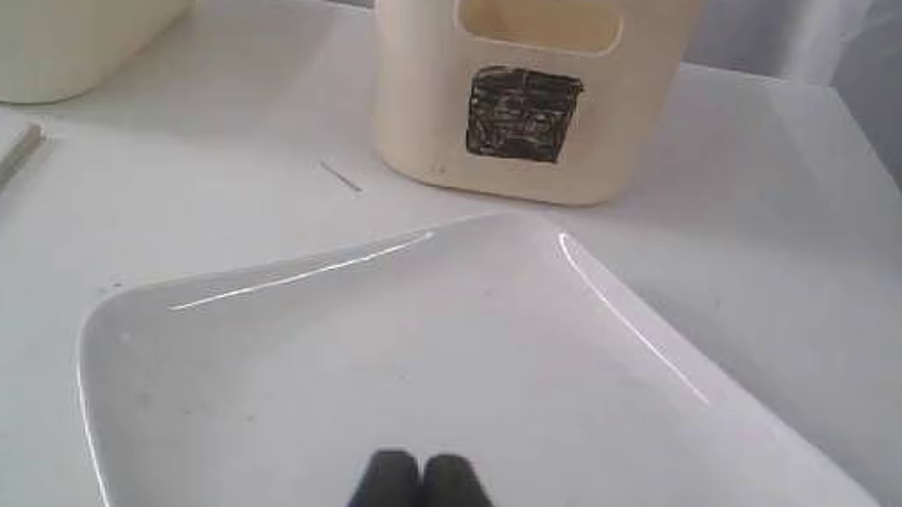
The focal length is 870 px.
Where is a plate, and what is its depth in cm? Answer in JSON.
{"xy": [475, 349], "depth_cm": 38.1}
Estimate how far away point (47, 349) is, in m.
0.354
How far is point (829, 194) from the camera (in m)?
0.534
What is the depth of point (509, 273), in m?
0.428
